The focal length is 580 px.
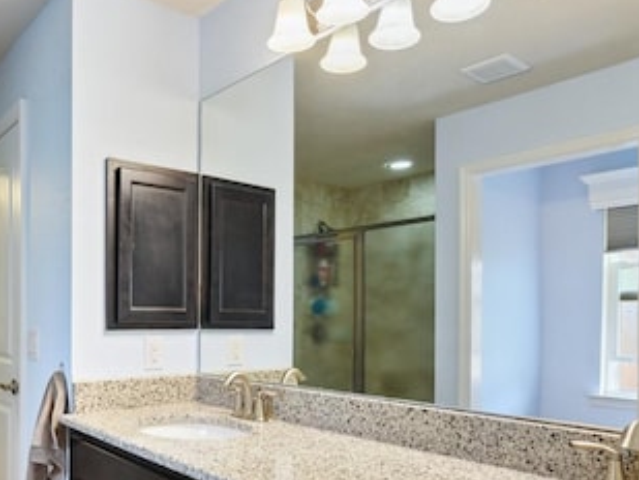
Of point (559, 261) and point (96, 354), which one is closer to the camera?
point (559, 261)

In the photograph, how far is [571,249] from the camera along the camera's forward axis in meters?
1.40

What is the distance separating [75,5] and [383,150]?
1140mm

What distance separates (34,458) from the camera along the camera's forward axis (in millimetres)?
1669

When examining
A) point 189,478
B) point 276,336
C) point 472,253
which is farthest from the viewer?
point 276,336

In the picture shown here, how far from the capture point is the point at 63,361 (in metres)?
1.80

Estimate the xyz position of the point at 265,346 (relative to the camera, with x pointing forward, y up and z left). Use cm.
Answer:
(201, -38, 20)

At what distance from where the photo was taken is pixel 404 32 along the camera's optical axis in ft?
5.69

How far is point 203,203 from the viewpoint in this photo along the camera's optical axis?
7.16 ft

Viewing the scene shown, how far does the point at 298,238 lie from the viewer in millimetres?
1987

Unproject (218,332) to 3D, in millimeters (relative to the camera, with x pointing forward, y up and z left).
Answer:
(2113, -347, 384)

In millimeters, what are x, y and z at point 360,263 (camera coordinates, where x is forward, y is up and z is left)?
(1819, -78, -108)

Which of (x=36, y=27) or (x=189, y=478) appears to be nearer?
(x=189, y=478)

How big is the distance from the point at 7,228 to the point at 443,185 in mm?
1717

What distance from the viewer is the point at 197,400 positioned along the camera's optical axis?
6.80ft

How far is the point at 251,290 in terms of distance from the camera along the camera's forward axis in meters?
2.11

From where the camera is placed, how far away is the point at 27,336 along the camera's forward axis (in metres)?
2.00

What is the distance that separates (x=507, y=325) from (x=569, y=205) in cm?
30

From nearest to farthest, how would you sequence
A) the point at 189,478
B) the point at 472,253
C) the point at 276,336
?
the point at 189,478, the point at 472,253, the point at 276,336

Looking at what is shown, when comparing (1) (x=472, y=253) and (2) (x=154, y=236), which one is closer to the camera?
(1) (x=472, y=253)

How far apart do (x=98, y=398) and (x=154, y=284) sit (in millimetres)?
452

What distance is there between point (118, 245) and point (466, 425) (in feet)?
3.97

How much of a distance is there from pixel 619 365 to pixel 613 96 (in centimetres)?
55
